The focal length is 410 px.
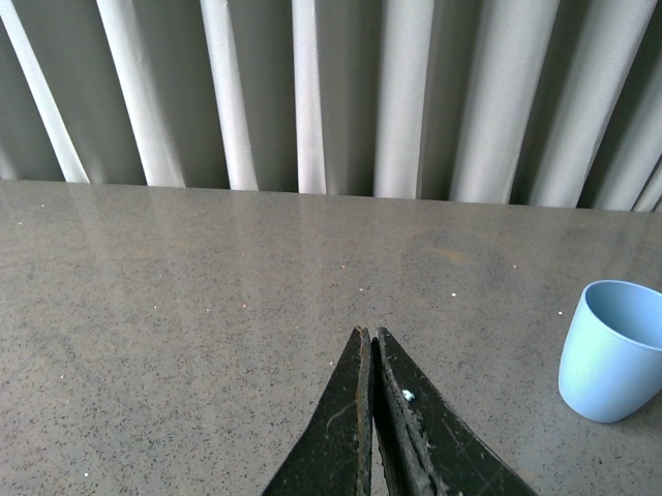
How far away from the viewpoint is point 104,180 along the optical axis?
745 millimetres

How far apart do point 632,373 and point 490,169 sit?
1.380 feet

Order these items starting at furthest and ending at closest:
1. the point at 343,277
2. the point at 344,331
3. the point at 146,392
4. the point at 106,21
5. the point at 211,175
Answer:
the point at 211,175, the point at 106,21, the point at 343,277, the point at 344,331, the point at 146,392

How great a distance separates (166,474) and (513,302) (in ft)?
1.290

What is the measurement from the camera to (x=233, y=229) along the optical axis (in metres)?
0.618

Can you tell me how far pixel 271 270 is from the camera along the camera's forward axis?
0.529 metres

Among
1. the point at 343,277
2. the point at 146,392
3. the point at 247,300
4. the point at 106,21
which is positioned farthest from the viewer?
the point at 106,21

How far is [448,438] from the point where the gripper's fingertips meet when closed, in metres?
0.039

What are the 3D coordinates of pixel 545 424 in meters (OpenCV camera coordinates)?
(0.181, 0.143, 0.344)

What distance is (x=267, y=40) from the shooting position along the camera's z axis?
0.584 meters

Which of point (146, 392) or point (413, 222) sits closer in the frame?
point (146, 392)

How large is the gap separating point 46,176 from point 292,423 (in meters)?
0.726

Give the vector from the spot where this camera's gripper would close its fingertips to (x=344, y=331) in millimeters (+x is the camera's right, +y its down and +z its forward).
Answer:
(6, 60, 334)

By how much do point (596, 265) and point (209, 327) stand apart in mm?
498

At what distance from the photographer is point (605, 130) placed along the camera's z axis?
590 millimetres

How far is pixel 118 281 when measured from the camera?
506mm

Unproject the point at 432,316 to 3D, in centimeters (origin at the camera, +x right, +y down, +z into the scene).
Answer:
(11.3, 6.9, 45.6)

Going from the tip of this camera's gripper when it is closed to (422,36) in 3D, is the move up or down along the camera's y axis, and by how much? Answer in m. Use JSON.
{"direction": "up", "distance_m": 0.310}

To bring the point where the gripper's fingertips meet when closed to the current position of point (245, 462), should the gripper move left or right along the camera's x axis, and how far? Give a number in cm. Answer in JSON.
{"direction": "left", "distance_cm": 7.4}

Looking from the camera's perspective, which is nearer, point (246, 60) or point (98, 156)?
point (246, 60)

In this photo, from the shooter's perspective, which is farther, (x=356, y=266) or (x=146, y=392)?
(x=356, y=266)

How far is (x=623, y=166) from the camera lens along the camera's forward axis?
644 mm

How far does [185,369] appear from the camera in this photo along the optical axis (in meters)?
0.390

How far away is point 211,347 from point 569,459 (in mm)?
327

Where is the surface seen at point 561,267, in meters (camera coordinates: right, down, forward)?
(0.303, 0.017, 0.540)

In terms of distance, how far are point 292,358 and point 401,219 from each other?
32.5cm

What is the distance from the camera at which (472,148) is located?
0.647 meters
